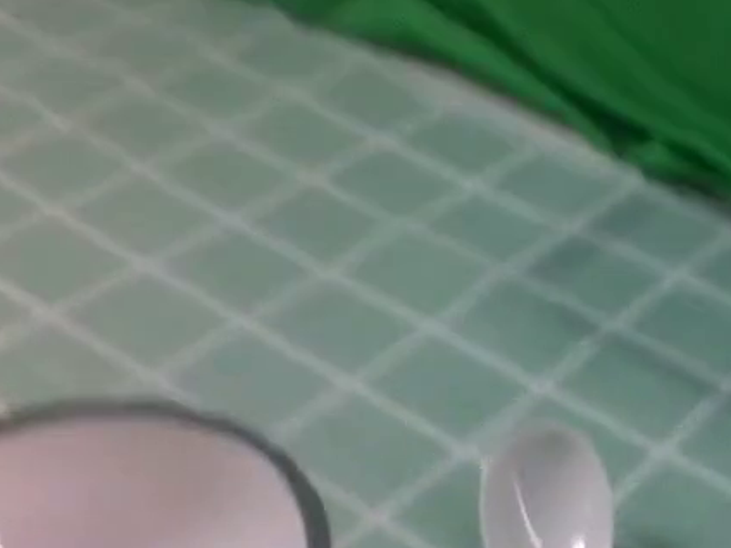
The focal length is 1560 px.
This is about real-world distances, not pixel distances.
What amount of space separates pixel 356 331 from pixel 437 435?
6.0 centimetres

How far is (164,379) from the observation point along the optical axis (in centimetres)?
51.8

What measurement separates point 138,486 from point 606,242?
0.740 feet

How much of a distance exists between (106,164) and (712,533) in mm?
291

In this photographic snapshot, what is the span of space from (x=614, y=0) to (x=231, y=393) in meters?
0.230

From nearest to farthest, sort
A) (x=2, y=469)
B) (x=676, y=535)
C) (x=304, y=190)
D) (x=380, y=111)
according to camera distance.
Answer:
(x=2, y=469), (x=676, y=535), (x=304, y=190), (x=380, y=111)

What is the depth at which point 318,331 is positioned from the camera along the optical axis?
0.537m

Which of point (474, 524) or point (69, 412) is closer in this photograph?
point (69, 412)

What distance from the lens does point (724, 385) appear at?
0.504 meters

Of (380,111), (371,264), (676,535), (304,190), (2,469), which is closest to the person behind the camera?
(2,469)

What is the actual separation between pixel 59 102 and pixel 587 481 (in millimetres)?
318

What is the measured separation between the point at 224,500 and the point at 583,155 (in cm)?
27.2

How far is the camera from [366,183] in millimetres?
613

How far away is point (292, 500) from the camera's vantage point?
15.46 inches

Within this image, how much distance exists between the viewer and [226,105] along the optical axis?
663mm

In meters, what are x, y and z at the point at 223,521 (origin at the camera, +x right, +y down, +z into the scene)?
(-0.035, 0.062, 0.405)

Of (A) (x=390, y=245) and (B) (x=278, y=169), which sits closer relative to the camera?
(A) (x=390, y=245)

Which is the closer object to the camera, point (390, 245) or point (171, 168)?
point (390, 245)

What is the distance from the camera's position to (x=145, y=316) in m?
0.547

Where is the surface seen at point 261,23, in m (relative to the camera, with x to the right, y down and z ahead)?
(-0.044, -0.110, 0.722)

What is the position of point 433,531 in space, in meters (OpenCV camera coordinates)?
(0.019, 0.075, 0.456)

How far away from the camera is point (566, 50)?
643mm

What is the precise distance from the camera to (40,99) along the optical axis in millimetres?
670
